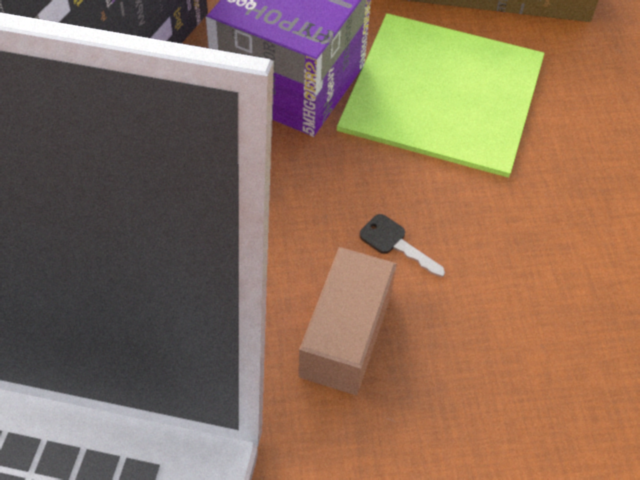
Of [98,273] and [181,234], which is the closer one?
[181,234]

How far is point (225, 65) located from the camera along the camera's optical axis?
28.5cm

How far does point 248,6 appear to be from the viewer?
0.529 metres

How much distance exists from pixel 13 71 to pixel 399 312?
254 mm

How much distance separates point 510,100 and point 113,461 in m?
0.319

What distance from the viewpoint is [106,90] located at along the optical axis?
0.984 feet

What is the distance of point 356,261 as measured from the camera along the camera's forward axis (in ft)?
1.547

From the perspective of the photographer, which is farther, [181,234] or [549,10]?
[549,10]

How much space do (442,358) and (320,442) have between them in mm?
77

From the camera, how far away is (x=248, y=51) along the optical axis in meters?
0.529

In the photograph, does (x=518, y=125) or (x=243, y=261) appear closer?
(x=243, y=261)

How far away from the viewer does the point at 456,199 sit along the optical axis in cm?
53.6

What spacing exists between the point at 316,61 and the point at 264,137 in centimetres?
21.7

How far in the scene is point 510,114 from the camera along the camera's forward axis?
570 millimetres

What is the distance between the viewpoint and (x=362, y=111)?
1.862 ft

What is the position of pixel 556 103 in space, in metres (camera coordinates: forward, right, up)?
(0.582, 0.147, 0.085)

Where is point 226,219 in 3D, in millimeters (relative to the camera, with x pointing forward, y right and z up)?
(331, -33, 7)

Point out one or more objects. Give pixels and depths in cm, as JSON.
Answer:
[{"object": "key", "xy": [393, 239], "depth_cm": 51.5}, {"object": "block", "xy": [346, 321], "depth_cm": 45.1}]
